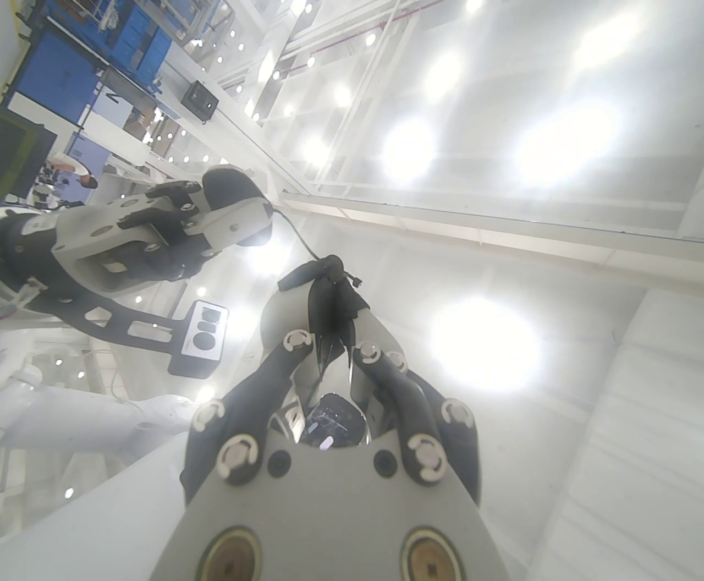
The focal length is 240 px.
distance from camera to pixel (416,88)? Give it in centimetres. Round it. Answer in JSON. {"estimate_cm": 360}
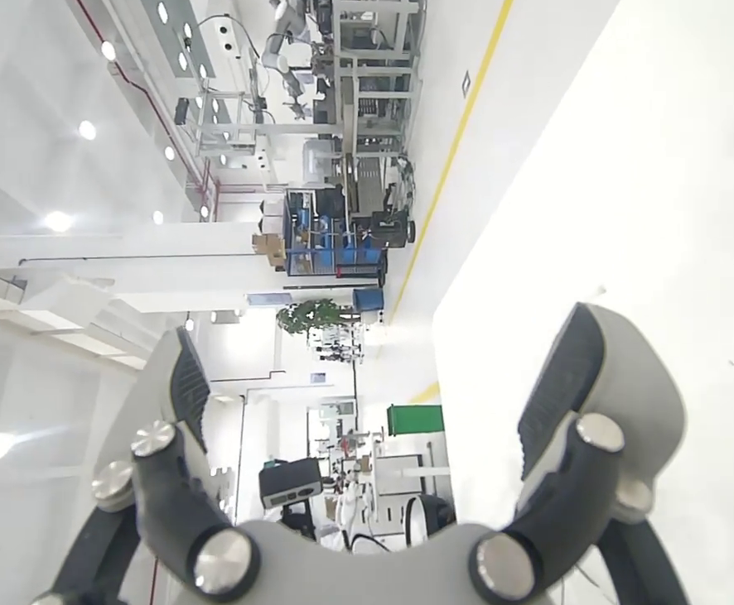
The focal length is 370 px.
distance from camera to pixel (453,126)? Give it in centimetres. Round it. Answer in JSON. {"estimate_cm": 266}
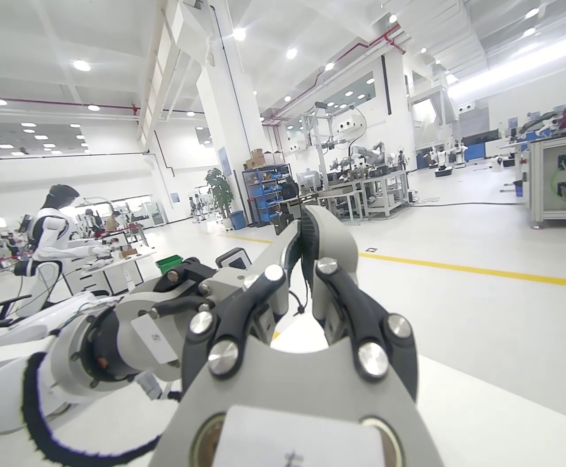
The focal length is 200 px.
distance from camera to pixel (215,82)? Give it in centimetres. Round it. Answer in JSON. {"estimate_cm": 479}
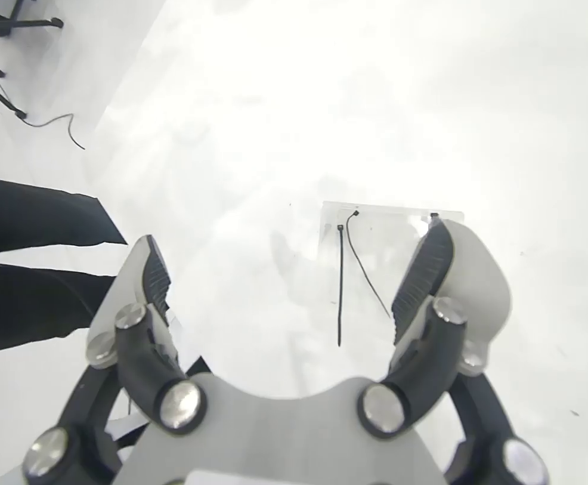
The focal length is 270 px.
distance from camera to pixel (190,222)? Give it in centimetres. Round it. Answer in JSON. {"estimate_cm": 30}
